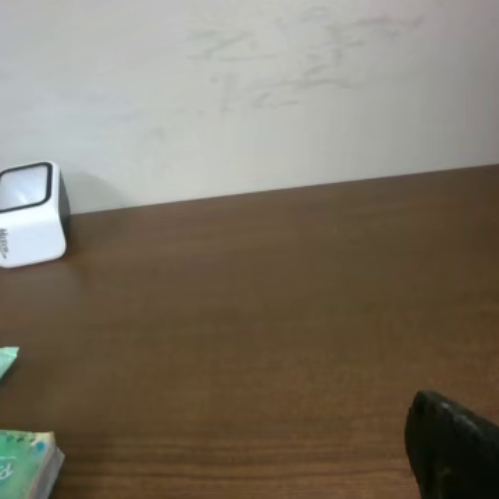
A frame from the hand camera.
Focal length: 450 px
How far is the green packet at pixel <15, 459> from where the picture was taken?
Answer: Roughly 26.5 cm from the viewpoint.
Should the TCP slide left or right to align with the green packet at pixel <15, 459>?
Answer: From what I can see, left.
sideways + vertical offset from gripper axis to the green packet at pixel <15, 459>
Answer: It's 10.0 cm left and 15.3 cm down in the gripper's frame.
